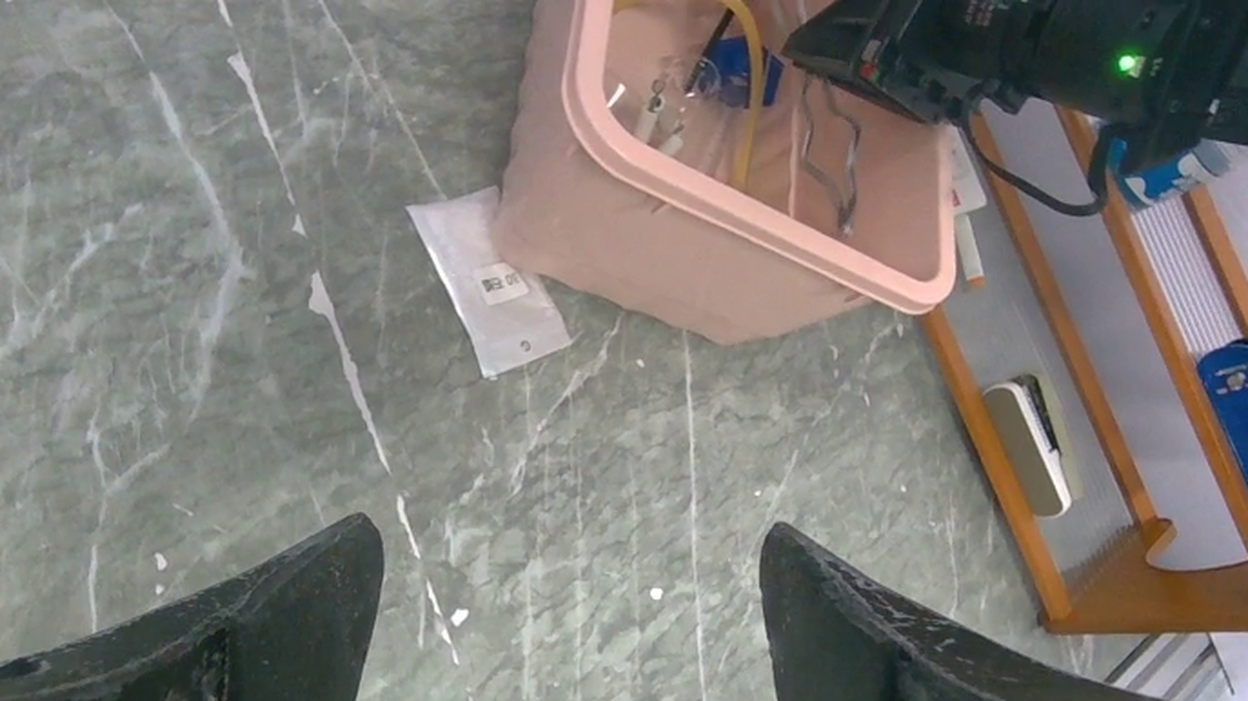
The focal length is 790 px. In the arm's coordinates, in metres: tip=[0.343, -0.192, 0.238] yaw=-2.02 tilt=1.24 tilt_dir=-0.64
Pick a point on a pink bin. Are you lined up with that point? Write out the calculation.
Pink bin: pixel (707, 255)
Spot straight below the gripper: (325, 616)
Gap right in the picture ≈ 0.131 m
Gap up in the picture ≈ 0.162 m
Picture right, in the arm's axes = (cos(yaw), sin(yaw)) = (cos(-2.02), sin(-2.02)) = (-0.434, -0.901)
Picture up, in the arm's axes = (-sin(yaw), cos(yaw)) = (0.901, -0.434)
Move = gap right × picture right + gap up × picture up = 0.131 × (-0.434, -0.901) + 0.162 × (0.901, -0.434) = (0.089, -0.188) m
Goal = tip + move = (0.343, -0.192) + (0.089, -0.188) = (0.432, -0.380) m
Distance to move = √(0.089² + (-0.188)²) = 0.208 m
Lined up (within 0.02 m)? 0.208 ≥ 0.02, so no
